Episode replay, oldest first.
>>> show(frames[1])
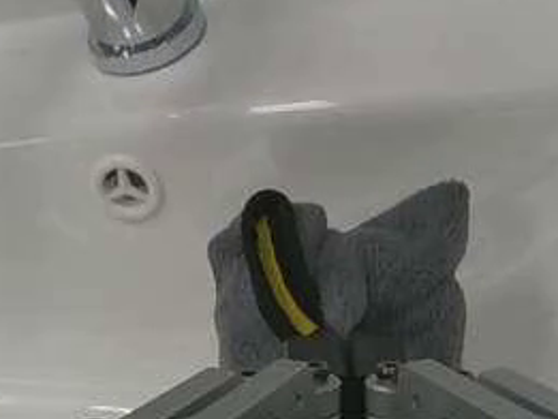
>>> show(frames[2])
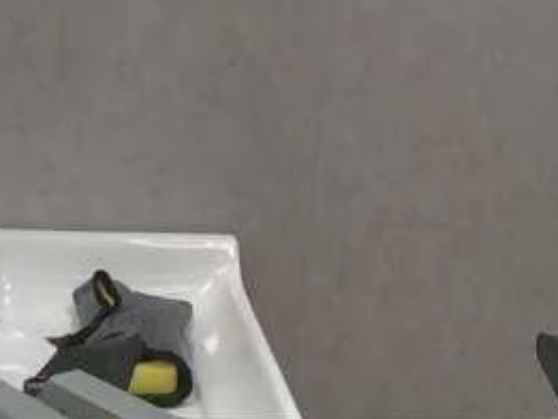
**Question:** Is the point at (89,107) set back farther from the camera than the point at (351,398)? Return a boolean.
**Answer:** False

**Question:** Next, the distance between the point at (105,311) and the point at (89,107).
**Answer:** 19.7 centimetres

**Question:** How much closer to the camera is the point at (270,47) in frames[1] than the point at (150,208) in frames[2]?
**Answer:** 47.9 centimetres

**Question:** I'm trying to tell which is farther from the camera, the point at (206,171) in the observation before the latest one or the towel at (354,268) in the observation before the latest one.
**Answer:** The point at (206,171) in the observation before the latest one

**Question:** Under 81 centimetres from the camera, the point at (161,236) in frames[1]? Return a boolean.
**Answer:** True

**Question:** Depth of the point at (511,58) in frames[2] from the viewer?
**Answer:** 85.1 centimetres

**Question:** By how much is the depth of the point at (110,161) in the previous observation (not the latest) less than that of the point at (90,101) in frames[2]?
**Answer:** 44.6 centimetres

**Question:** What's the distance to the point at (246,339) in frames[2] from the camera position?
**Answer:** 69.1 centimetres

